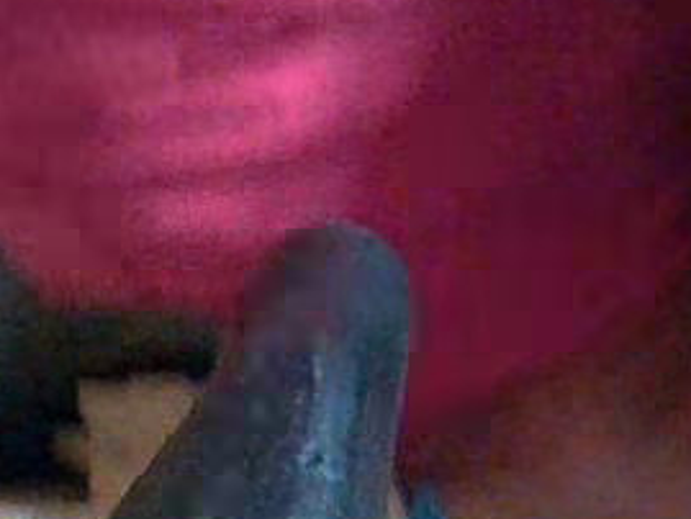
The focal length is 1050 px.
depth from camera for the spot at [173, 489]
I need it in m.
Somewhere near 0.067 m.

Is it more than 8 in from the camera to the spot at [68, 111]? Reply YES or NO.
YES

